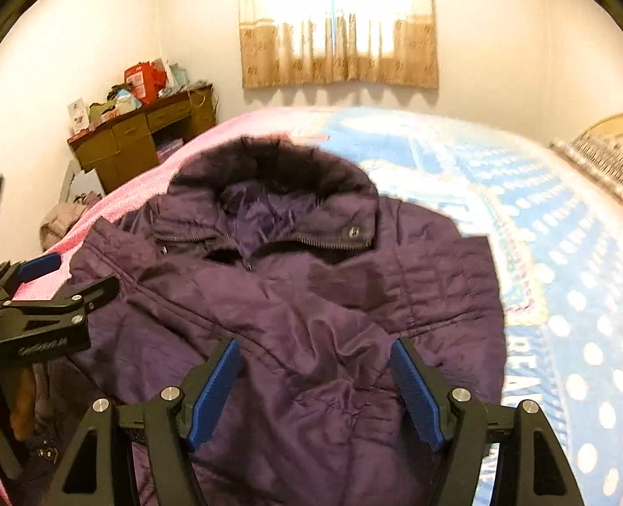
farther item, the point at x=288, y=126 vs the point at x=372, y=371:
point at x=288, y=126
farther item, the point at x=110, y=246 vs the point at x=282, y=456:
point at x=110, y=246
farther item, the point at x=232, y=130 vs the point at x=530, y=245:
point at x=232, y=130
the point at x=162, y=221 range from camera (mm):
255
